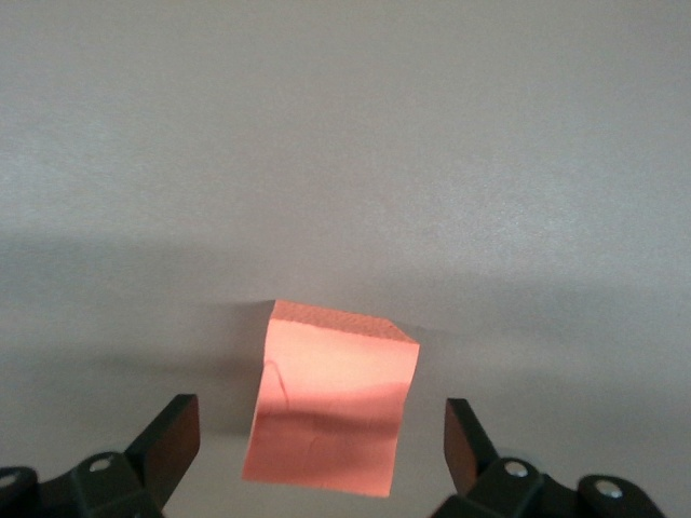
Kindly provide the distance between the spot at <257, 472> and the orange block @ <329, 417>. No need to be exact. 33mm
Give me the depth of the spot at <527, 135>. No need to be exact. 219mm
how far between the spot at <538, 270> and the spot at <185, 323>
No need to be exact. 185mm
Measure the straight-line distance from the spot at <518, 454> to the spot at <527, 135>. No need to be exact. 172mm
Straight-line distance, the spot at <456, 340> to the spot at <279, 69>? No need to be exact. 164mm
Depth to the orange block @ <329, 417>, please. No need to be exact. 155mm
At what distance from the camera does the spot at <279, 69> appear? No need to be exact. 204mm
